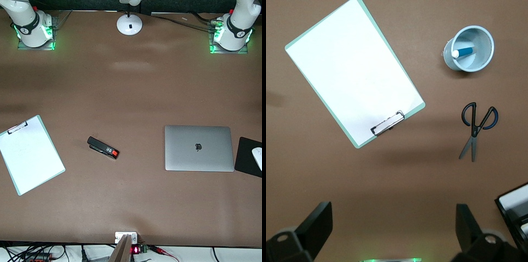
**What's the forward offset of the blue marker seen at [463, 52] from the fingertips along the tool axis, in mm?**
328 millimeters

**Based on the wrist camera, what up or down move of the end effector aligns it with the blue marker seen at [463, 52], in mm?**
Up: 200 millimeters

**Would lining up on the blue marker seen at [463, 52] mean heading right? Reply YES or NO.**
YES

